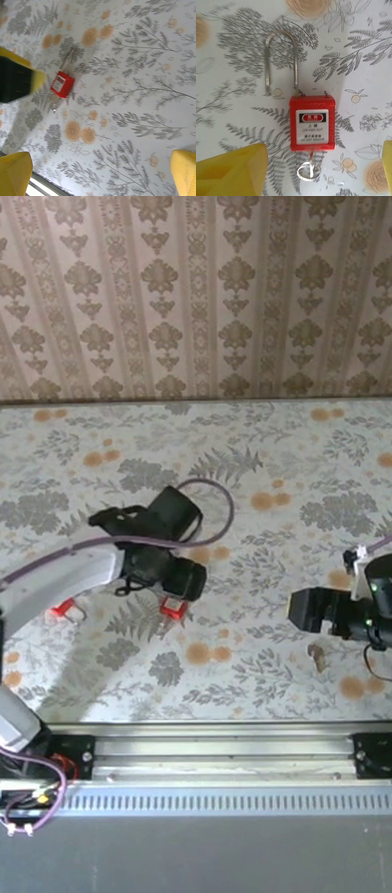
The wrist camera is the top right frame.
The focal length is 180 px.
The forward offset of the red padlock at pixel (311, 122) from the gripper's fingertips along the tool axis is 0.05 m.
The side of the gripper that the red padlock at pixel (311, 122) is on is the left.
